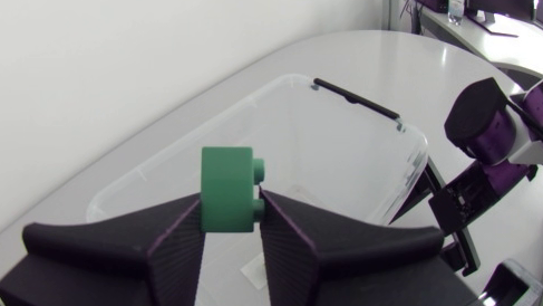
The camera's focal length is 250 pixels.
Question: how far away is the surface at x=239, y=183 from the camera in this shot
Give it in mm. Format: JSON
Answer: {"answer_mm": 98}

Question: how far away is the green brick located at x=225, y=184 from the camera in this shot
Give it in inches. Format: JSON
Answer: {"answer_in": 3.8}

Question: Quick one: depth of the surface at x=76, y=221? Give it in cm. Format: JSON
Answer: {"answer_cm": 37.3}

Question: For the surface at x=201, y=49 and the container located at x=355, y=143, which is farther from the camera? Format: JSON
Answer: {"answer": "surface at x=201, y=49"}

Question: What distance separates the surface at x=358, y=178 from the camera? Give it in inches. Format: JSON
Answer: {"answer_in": 12.2}

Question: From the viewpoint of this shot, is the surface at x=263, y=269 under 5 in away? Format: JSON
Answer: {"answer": false}

